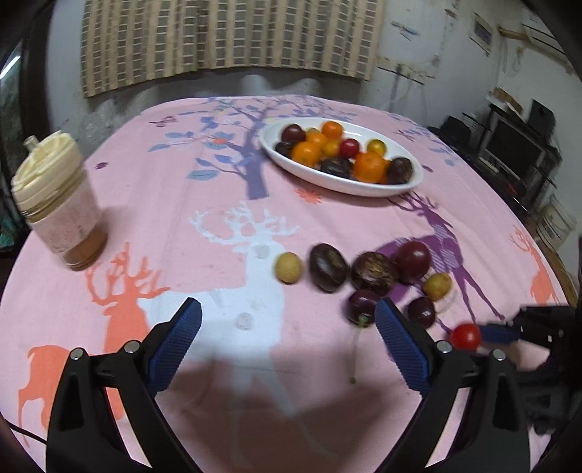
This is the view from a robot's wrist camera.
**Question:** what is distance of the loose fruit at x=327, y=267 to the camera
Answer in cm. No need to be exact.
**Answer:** 16

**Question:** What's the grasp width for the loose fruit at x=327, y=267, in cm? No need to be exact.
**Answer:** 4

